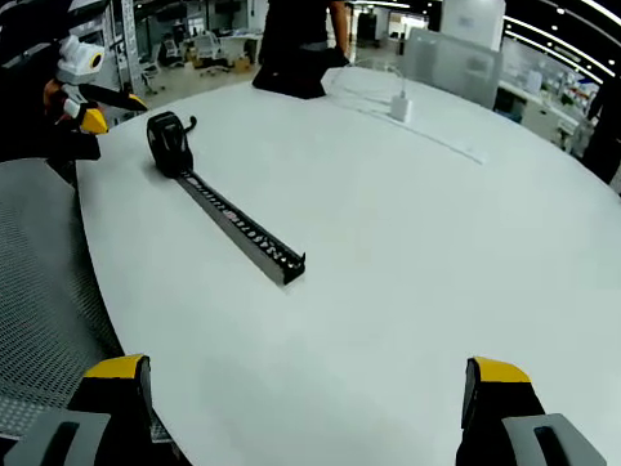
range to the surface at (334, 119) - 486 millimetres
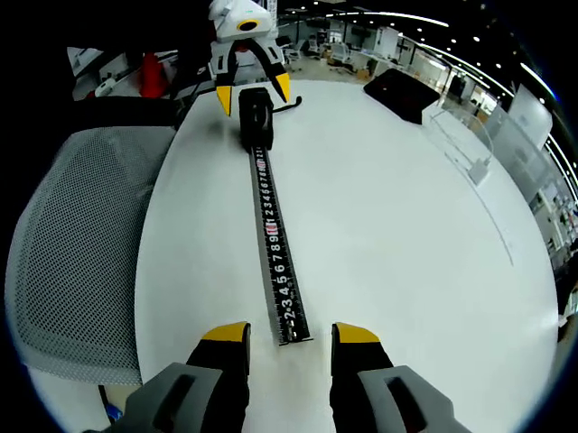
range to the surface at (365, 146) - 265 millimetres
